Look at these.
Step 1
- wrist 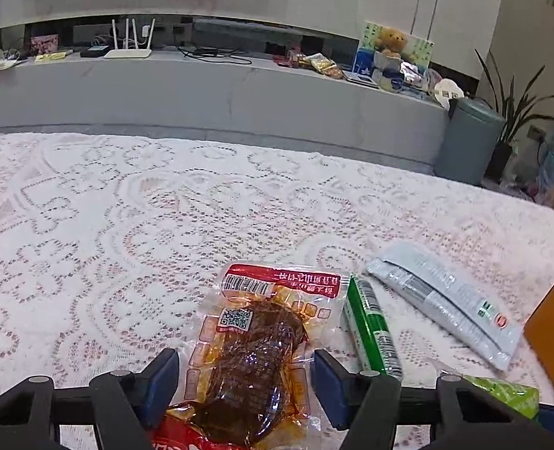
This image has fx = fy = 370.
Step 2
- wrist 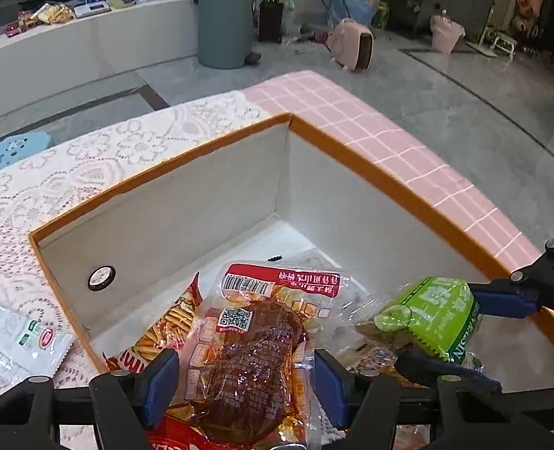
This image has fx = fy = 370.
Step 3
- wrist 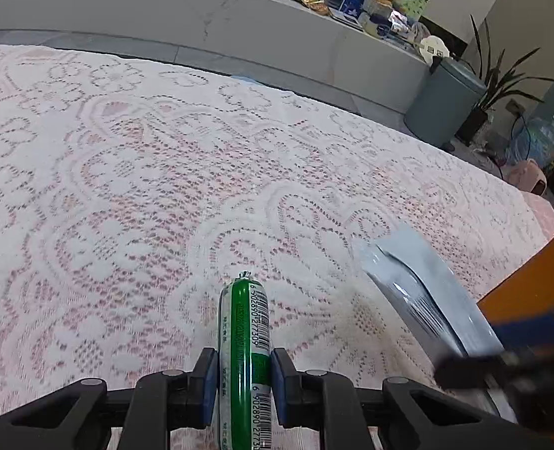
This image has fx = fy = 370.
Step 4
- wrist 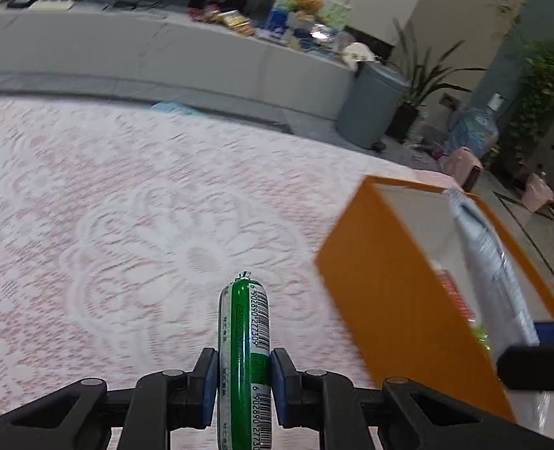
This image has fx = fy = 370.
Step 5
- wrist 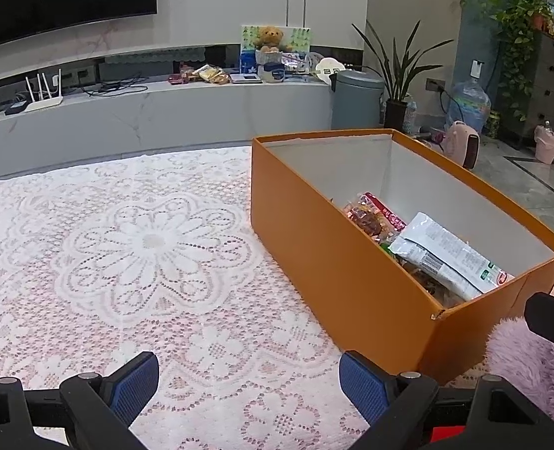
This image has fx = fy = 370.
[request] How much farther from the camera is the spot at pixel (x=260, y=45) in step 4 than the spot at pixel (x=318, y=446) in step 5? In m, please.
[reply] 1.28
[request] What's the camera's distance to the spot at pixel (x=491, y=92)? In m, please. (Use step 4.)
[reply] 2.16
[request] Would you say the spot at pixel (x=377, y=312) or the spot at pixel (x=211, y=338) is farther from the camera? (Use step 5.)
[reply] spot at pixel (x=211, y=338)
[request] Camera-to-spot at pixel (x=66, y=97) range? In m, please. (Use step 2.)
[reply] 1.28
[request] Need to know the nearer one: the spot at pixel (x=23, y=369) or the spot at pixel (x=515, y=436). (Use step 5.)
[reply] spot at pixel (x=515, y=436)
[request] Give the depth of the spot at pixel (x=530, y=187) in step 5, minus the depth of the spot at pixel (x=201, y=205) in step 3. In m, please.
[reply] 1.47
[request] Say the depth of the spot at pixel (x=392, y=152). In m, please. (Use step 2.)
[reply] 0.46
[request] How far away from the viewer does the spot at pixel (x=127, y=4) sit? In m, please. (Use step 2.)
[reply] 1.25
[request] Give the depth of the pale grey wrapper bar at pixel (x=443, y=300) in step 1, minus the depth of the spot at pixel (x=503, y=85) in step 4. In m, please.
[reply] -1.87
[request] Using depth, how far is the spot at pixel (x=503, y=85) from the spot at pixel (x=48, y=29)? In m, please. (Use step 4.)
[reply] 2.66
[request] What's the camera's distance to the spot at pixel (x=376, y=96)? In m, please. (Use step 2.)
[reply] 1.48
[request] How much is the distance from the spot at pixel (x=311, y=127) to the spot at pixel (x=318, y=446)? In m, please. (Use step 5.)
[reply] 1.80
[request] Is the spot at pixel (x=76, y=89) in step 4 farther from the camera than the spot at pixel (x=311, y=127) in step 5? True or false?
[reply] false
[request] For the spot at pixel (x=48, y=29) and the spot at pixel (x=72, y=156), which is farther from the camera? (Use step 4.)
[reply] spot at pixel (x=48, y=29)
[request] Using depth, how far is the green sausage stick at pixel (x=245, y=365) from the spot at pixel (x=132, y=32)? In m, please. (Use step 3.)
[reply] 1.53
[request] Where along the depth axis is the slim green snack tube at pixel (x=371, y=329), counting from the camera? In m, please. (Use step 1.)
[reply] 0.21
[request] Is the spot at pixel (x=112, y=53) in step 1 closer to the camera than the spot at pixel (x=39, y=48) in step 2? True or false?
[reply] false
